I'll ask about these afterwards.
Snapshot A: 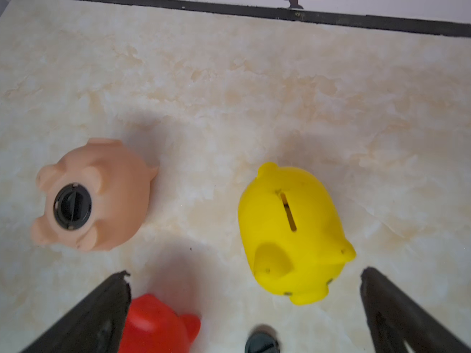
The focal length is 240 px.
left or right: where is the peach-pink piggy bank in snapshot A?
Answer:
left
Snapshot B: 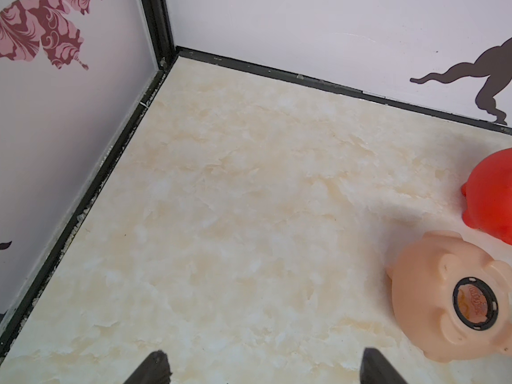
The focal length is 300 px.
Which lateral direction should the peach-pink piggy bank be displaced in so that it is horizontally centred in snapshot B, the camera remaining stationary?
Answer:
left
